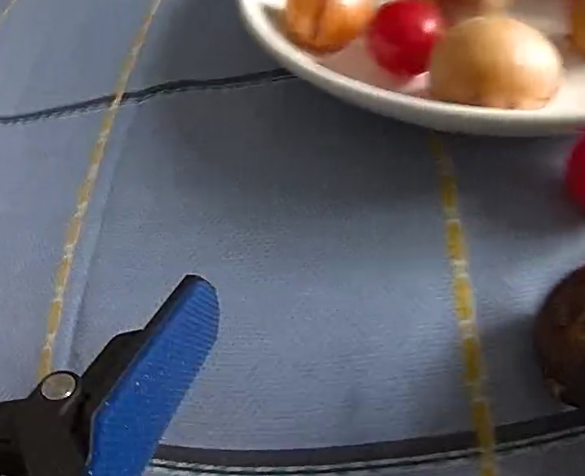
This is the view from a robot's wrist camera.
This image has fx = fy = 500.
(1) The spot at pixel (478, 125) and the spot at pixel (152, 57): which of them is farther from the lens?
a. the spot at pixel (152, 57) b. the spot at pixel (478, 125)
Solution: a
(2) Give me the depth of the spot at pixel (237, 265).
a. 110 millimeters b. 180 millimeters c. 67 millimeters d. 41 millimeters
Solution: b
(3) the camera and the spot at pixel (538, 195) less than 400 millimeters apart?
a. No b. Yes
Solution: b
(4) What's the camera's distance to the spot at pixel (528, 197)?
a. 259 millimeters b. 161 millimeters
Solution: b
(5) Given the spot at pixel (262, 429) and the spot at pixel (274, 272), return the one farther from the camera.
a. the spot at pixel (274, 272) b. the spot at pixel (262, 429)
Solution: a
